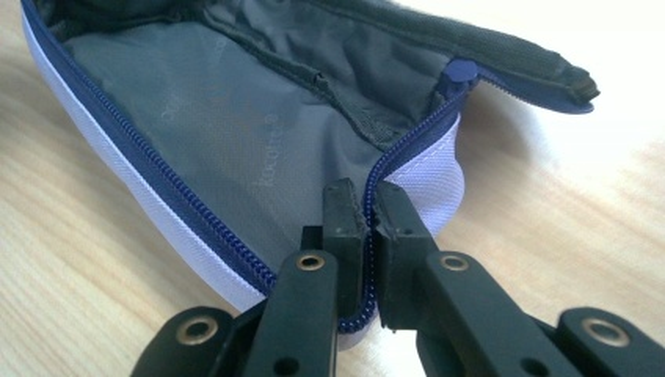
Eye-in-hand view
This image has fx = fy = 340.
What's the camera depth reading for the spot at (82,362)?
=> 12.7 centimetres.
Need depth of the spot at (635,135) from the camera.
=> 19.7 centimetres.
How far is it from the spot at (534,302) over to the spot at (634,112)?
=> 15.5 centimetres.
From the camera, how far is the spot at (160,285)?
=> 14.4 centimetres.
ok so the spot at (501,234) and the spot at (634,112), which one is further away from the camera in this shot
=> The spot at (634,112).
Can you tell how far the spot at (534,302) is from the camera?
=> 14.2 centimetres.
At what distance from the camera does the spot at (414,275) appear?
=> 7.3 centimetres.
